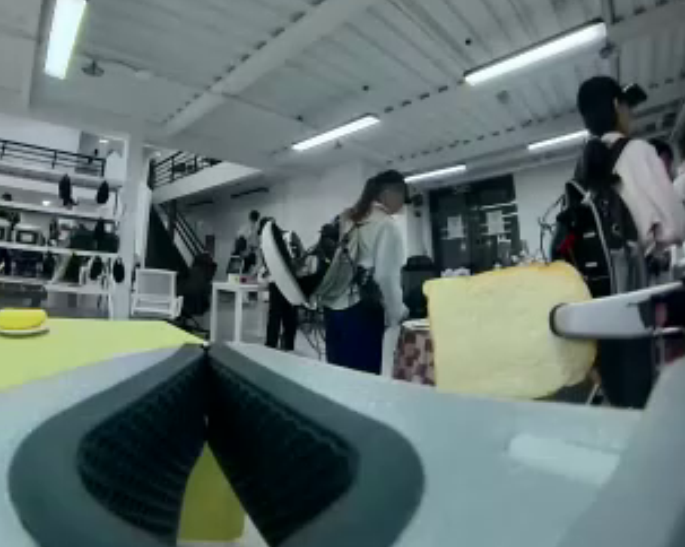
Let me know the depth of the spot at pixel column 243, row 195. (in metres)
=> 6.06 metres
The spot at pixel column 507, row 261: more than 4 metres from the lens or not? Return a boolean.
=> true
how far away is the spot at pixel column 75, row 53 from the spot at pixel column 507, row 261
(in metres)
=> 6.01 metres
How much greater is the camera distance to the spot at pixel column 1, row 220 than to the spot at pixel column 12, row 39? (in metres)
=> 0.77 metres
